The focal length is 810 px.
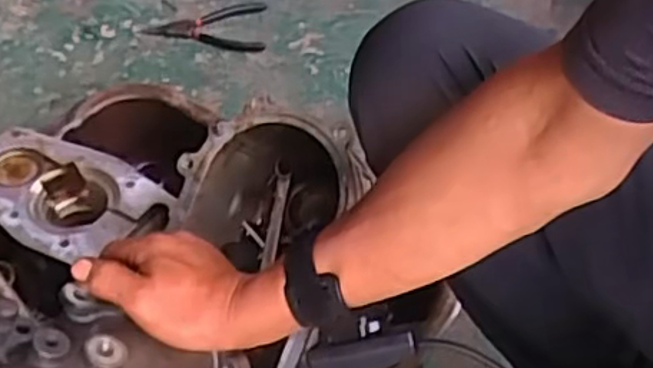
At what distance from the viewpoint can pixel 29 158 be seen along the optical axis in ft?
2.551

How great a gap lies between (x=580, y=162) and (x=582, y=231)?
0.078 meters

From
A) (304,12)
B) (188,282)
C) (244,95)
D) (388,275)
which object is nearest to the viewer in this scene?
(388,275)

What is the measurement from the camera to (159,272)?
514 mm

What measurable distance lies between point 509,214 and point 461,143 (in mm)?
44

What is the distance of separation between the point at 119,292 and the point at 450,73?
24.2 centimetres

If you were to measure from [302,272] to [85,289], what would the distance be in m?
0.143

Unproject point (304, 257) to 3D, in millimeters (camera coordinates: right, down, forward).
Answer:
(-13, 44, 491)

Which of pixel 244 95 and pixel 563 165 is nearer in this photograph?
pixel 563 165

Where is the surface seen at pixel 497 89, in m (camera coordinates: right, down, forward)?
(0.089, -0.049, 0.415)

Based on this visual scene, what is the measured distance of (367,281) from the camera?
0.467 meters

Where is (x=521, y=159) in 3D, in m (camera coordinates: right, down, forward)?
(0.100, -0.012, 0.406)

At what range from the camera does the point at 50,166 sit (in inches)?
30.49

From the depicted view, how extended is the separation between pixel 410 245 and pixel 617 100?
0.469 feet

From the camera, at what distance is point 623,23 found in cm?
33.8

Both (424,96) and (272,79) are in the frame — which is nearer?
(424,96)

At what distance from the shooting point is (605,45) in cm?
34.6

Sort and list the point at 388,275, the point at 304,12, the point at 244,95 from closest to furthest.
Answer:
the point at 388,275, the point at 244,95, the point at 304,12

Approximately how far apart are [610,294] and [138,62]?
73.9 centimetres

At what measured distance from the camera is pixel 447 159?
427 mm

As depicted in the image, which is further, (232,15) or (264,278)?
(232,15)

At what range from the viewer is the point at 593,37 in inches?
13.77

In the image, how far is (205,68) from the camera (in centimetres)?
104.2
